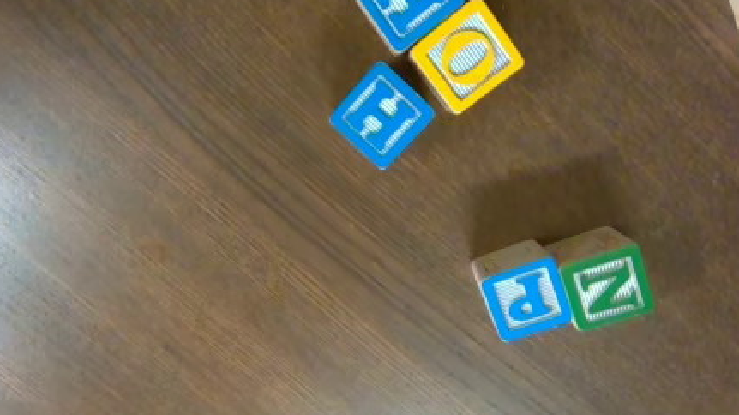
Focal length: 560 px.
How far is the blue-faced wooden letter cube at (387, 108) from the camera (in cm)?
20.6
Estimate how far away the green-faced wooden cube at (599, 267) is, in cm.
23.8
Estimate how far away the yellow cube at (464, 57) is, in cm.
19.1
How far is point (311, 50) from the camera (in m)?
0.24
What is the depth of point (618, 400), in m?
0.27
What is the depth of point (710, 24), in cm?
21.4
